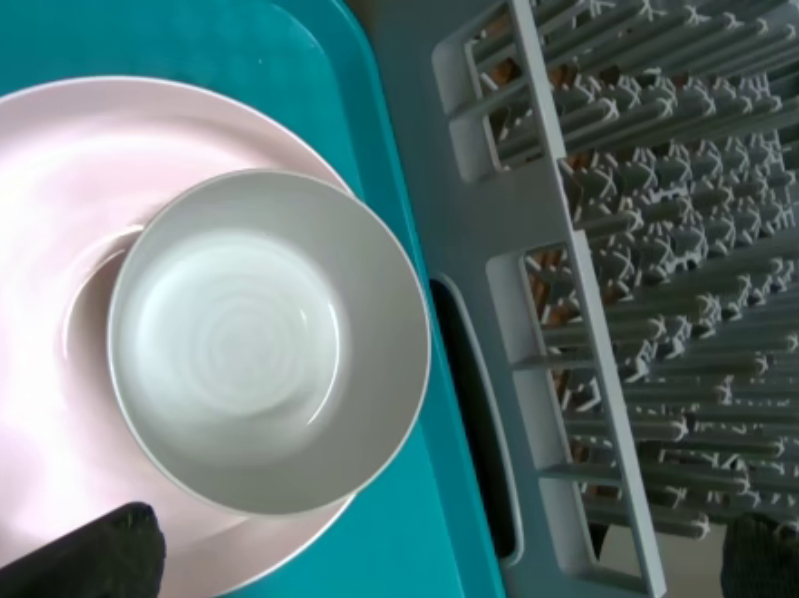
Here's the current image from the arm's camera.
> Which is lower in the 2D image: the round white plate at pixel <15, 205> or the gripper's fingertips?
the gripper's fingertips
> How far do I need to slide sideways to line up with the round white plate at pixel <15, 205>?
0.141m to the left
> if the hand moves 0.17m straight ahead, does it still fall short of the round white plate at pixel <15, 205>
no
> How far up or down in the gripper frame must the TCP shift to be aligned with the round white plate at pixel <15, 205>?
0.024m up
